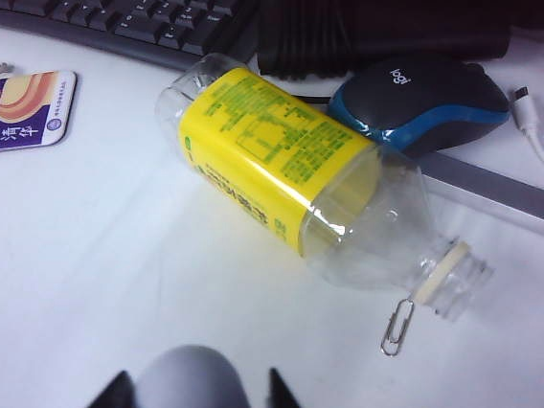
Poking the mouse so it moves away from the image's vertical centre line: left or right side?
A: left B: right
A: left
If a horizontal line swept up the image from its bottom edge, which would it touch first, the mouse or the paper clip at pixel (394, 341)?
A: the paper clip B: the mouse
A: the paper clip
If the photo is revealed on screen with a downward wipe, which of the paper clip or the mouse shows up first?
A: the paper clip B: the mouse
B: the mouse
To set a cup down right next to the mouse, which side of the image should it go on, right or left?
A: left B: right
B: right
